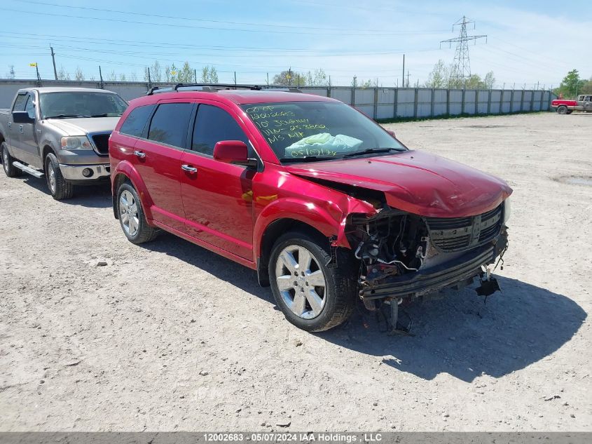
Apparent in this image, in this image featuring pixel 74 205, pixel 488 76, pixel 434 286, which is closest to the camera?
pixel 434 286

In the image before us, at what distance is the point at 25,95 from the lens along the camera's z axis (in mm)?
10195

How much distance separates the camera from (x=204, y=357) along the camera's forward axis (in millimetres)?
3605

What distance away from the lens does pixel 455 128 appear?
29.2m

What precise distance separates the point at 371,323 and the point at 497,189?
1476 mm

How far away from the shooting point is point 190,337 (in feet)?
12.8

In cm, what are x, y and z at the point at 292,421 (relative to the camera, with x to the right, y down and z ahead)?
(-2, 118, 290)

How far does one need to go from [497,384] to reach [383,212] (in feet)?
4.42

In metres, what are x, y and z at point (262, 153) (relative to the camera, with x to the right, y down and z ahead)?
(-0.28, -0.58, 4.13)

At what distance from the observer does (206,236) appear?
485cm

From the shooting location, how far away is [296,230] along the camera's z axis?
3.81 metres

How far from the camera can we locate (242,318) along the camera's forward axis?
420 cm

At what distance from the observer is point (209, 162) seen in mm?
4613

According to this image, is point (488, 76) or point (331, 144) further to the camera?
point (488, 76)

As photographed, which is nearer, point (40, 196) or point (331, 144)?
point (331, 144)

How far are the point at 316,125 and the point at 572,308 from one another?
2777 mm

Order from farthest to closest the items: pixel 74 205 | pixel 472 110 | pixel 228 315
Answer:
pixel 472 110
pixel 74 205
pixel 228 315

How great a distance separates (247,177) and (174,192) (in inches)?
51.6

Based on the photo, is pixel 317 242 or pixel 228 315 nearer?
pixel 317 242

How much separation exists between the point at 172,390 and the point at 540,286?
140 inches

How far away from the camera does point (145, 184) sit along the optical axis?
5711 mm

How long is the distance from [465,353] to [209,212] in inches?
101

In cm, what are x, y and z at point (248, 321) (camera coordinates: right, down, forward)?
(-40, 84, 415)
